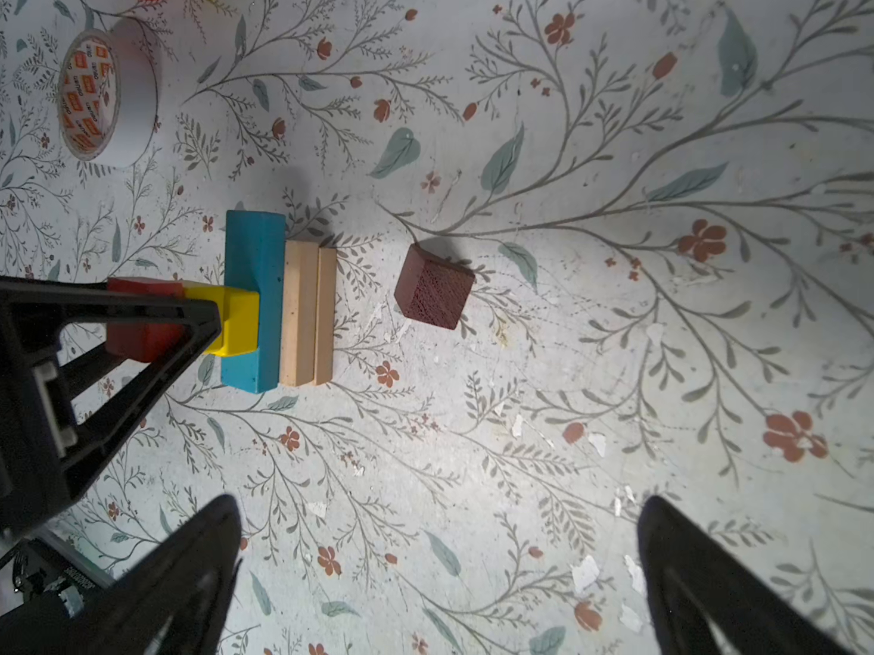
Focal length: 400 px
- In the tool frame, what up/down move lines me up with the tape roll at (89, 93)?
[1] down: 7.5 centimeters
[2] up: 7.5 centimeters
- 2
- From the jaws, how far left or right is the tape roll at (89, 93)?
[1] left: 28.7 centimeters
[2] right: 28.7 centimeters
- 1
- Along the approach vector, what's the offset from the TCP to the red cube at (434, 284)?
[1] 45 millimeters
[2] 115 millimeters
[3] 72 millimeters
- 2
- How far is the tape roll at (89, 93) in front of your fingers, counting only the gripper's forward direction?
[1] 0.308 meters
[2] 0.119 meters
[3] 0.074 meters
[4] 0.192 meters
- 1
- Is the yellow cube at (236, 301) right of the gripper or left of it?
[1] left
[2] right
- 1
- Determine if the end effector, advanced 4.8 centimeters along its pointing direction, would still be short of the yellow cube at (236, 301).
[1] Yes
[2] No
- 1
